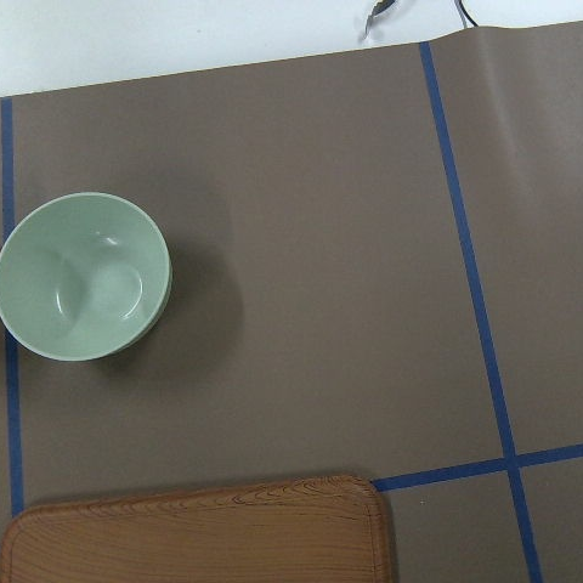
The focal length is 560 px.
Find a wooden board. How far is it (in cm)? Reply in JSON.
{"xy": [317, 528], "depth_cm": 43.7}
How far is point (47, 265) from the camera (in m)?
0.467
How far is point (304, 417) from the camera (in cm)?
46.9
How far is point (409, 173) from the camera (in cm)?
51.9
